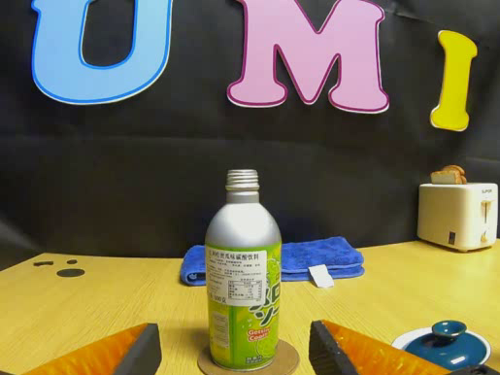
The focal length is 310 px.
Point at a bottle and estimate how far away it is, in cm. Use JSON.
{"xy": [244, 233], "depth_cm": 23.9}
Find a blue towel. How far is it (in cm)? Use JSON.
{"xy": [330, 253], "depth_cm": 56.9}
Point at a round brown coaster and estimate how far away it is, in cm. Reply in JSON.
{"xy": [283, 366], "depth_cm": 24.3}
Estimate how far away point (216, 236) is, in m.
0.25
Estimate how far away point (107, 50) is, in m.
0.48
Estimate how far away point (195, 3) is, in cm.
49.6
